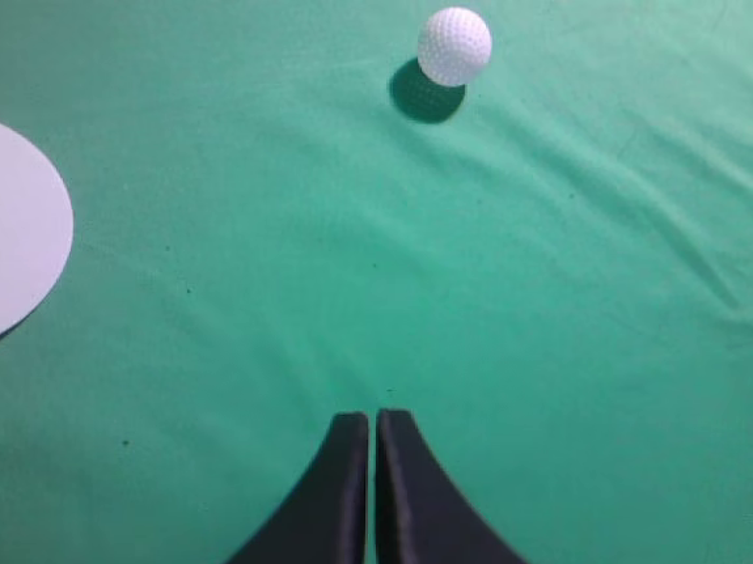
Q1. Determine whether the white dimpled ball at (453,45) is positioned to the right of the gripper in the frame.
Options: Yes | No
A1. Yes

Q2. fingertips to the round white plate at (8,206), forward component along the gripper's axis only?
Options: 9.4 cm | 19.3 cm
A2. 19.3 cm

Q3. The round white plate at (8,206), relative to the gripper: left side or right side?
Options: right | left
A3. left

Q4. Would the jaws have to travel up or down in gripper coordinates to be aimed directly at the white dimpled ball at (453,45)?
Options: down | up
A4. up

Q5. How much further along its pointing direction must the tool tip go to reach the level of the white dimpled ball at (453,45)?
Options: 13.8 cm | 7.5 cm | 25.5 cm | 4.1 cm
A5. 25.5 cm

